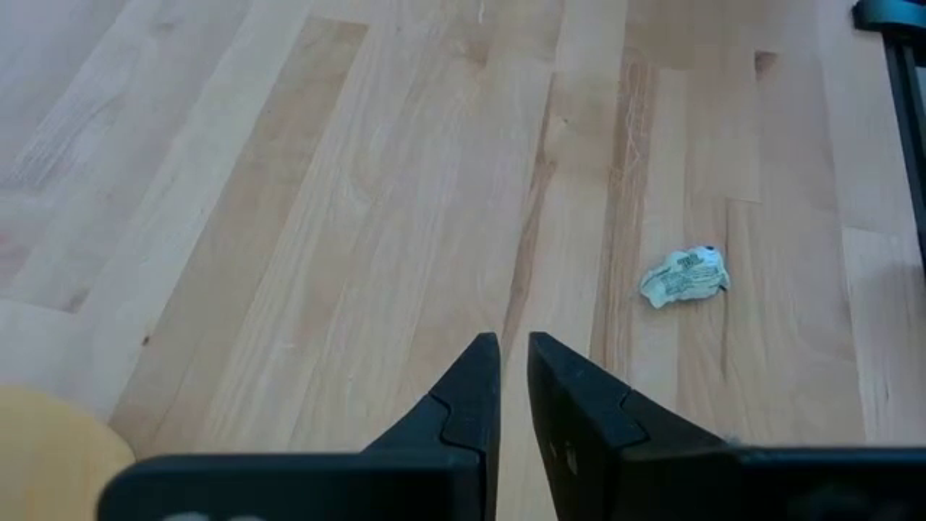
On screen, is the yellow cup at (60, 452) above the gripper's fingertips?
No.

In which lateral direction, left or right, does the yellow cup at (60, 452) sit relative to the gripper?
The answer is left.

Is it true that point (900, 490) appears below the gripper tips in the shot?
Yes.

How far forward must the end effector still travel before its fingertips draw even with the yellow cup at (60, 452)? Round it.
Around 4 cm to go.

